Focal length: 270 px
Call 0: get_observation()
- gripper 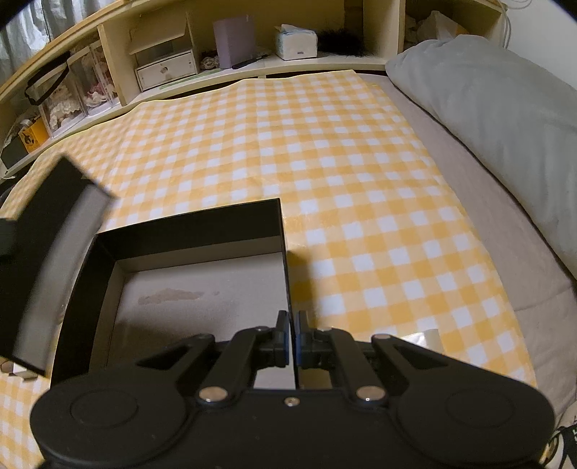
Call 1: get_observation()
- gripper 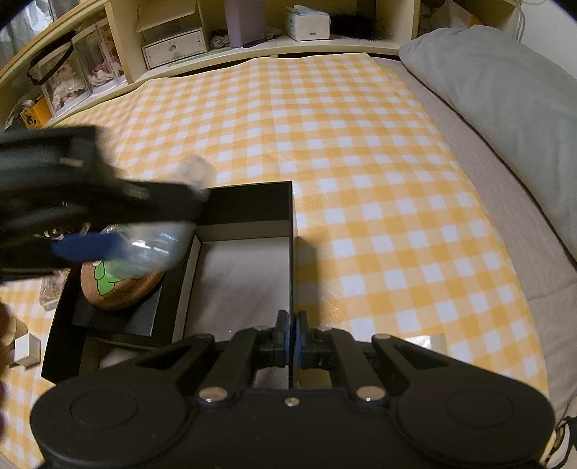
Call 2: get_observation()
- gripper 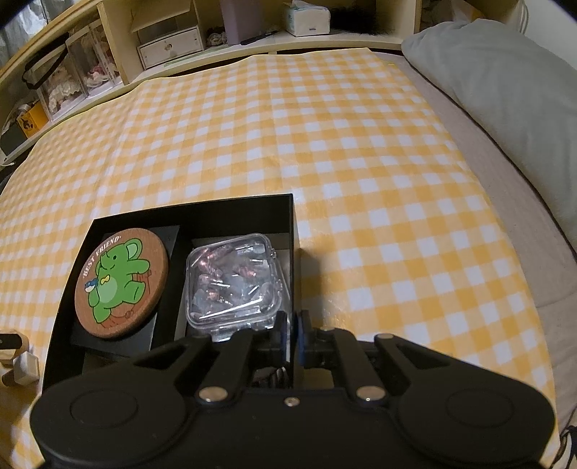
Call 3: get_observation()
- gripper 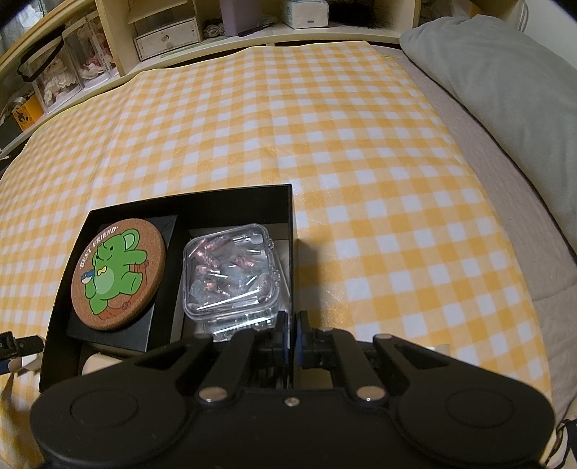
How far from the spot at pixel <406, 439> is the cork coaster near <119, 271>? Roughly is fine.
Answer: 20 cm
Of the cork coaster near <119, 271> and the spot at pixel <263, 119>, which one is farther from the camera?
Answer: the spot at pixel <263, 119>
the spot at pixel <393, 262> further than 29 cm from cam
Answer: no
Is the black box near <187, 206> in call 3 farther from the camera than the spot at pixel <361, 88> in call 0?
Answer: no
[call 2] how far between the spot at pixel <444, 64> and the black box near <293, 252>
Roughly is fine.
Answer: 46 cm
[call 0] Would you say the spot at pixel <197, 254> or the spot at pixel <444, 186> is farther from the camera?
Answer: the spot at pixel <444, 186>
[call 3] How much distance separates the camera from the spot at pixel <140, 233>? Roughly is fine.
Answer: 19 cm
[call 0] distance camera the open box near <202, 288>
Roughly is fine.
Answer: 24 cm
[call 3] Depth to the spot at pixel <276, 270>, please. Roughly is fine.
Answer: 20 cm
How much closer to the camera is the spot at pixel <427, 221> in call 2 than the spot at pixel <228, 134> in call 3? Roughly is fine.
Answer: 8 cm
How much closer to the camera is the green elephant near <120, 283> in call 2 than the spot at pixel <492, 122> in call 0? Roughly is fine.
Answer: 11 cm
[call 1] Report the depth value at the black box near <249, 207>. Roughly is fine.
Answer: 22 cm
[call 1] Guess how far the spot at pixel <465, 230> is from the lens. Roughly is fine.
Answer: 24 cm
